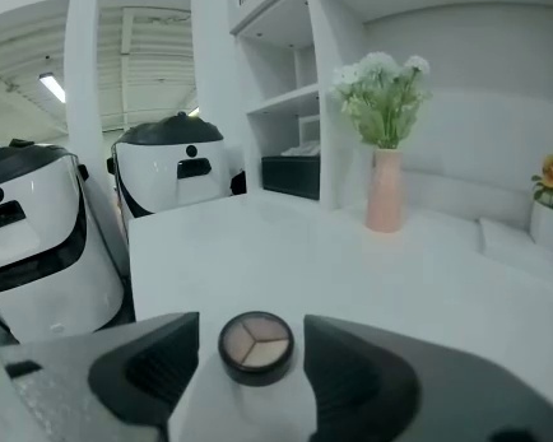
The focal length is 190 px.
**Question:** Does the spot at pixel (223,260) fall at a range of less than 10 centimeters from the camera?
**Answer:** no

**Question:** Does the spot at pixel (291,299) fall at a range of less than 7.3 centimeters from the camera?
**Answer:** no

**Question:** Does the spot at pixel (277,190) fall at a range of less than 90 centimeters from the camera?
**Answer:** yes

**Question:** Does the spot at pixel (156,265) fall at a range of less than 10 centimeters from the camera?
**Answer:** no

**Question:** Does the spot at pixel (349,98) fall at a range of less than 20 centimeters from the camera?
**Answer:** no

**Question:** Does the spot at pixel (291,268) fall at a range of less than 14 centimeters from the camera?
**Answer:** no

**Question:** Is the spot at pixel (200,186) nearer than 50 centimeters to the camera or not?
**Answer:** no

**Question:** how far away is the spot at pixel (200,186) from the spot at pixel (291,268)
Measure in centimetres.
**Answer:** 73 centimeters

